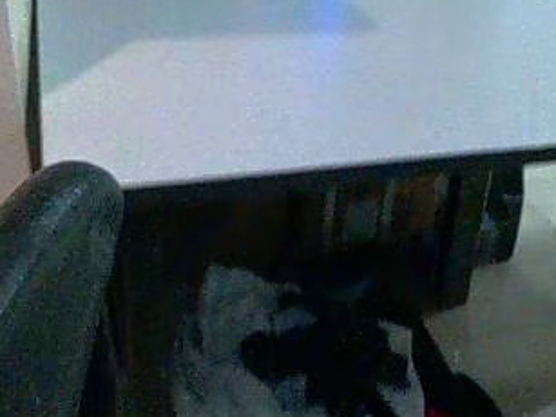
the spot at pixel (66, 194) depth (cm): 8.8
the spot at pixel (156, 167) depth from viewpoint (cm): 41.9
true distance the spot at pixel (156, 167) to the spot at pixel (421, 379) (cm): 67.5
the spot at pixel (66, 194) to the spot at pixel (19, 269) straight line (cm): 1.7
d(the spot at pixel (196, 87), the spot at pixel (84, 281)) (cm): 45.9
